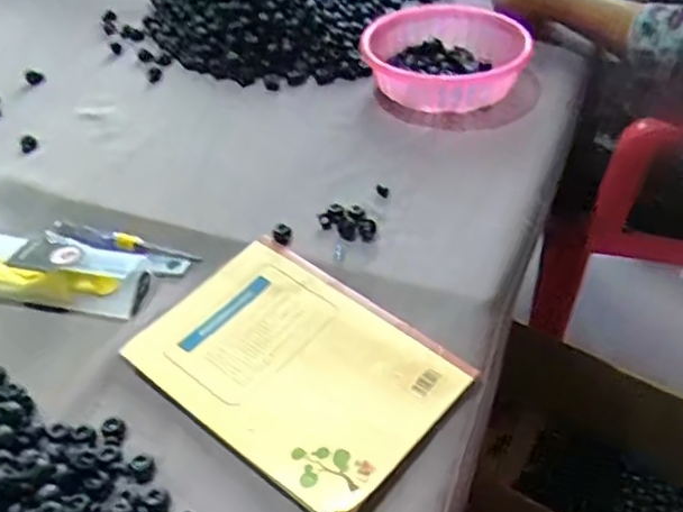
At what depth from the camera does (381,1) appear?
2.952ft

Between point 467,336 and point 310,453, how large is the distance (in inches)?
5.61

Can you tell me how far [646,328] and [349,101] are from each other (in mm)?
695

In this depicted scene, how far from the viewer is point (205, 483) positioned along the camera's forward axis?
42.3 centimetres

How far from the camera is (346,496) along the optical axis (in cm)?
39.7

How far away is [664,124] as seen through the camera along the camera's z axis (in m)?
0.738

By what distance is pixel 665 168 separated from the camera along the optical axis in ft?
2.599

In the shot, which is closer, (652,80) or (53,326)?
(53,326)

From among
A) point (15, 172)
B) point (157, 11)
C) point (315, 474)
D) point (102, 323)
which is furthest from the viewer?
point (157, 11)

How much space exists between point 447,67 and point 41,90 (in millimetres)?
445

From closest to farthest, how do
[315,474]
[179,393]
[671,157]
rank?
[315,474]
[179,393]
[671,157]

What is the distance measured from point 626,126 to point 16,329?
65.0cm

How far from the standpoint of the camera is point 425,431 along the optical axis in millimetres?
430

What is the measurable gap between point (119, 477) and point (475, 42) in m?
0.583

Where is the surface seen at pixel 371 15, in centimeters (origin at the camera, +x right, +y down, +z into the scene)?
(3.7, -29.3, 85.3)

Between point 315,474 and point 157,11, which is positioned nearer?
point 315,474

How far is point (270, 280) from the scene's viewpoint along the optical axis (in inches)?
20.92

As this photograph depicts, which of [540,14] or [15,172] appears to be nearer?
[15,172]

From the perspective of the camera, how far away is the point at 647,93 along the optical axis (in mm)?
733

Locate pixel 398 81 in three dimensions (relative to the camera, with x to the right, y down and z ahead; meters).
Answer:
(0.057, -0.173, 0.692)

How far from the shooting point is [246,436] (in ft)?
1.444

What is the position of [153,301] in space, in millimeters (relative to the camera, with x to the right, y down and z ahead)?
(-148, 36, 553)

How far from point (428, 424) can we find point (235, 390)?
131 millimetres
